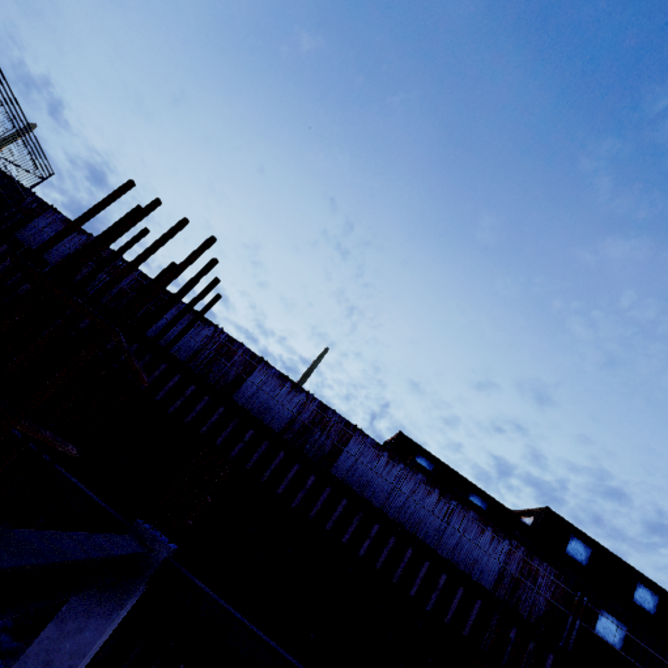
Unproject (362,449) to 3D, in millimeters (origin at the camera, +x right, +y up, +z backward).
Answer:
(928, -3847, -13675)

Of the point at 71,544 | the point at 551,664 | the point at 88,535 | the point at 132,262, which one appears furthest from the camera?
the point at 551,664

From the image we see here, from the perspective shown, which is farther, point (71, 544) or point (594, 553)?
point (594, 553)

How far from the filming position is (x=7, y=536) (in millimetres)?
2278

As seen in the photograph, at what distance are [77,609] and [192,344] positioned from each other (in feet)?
32.7

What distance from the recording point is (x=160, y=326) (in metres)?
14.2

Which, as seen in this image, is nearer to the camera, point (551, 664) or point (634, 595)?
point (551, 664)

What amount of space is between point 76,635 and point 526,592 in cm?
1275

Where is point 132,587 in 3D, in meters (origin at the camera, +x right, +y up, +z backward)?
(-2.58, -3.26, -5.03)

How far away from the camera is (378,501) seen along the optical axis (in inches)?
513

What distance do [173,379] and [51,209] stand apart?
969 cm

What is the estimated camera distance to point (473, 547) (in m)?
13.0

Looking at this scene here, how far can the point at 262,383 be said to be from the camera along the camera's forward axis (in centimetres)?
1400

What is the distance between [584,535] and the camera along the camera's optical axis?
53.9ft

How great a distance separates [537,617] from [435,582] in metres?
4.95

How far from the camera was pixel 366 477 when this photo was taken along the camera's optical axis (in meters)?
13.3

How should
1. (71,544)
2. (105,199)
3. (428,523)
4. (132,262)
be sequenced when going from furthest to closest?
(428,523)
(71,544)
(105,199)
(132,262)

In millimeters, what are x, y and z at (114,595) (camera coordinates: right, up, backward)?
(-2783, -3321, -4948)

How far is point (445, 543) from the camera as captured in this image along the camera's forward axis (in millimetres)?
12850

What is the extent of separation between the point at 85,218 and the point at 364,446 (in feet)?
42.5

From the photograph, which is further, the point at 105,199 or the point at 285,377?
the point at 285,377

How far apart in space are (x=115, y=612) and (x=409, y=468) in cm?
1029

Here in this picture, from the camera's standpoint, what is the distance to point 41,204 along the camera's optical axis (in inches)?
609
